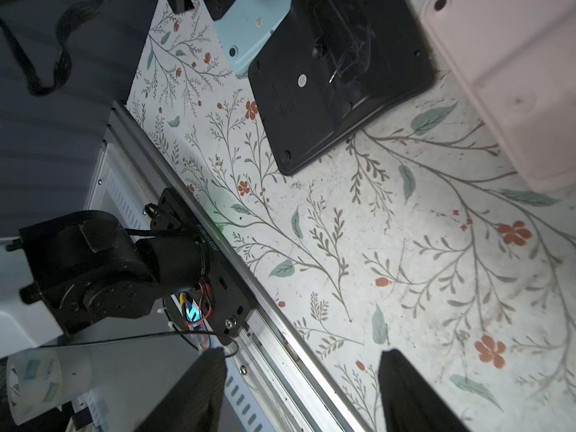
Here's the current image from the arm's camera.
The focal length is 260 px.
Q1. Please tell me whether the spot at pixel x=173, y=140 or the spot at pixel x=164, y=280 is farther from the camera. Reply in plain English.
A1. That would be the spot at pixel x=173, y=140.

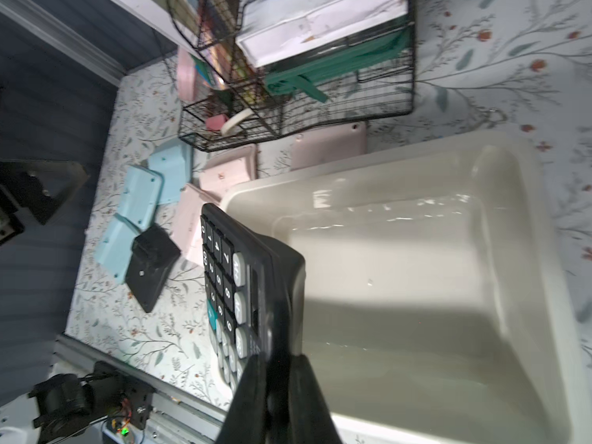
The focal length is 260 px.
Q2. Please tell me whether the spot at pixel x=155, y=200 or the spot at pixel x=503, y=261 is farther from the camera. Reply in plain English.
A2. That would be the spot at pixel x=155, y=200.

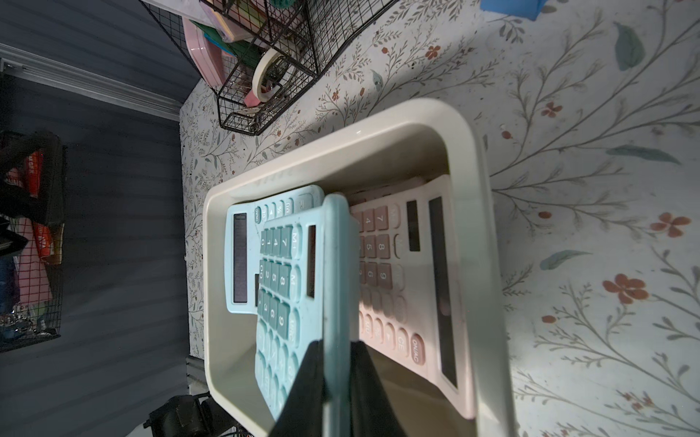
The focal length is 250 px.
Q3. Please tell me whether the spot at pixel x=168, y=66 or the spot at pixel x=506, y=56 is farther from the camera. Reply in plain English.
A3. That would be the spot at pixel x=168, y=66.

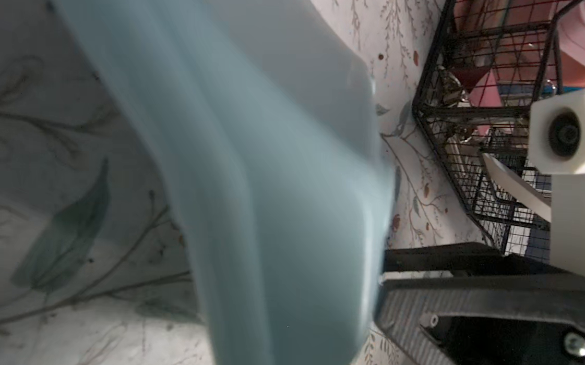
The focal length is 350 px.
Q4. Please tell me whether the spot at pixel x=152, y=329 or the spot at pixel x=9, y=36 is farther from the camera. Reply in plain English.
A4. That would be the spot at pixel x=152, y=329.

